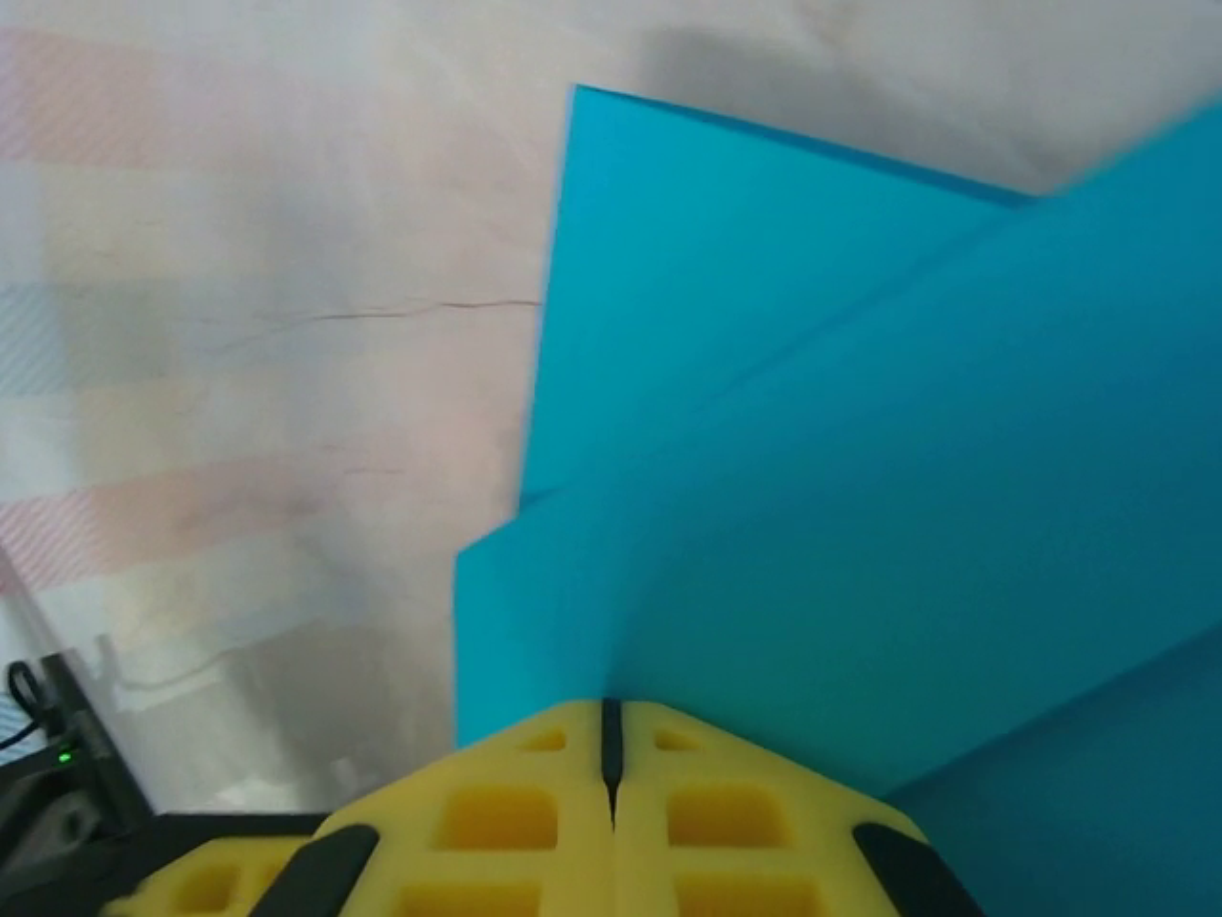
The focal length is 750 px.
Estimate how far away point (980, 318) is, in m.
0.057
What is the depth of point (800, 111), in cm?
6.8
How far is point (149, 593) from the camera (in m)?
0.271
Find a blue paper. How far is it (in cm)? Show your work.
Pixel: (936, 524)
Endpoints: (798, 347), (1006, 730)
Span in pixels = √((1006 - 798)² + (730 - 347)²) = 436 px
True span ≈ 3.7 cm
Depth = focal length · true span / span in pixels = 750 · 3.7 / 436 = 6.4 cm
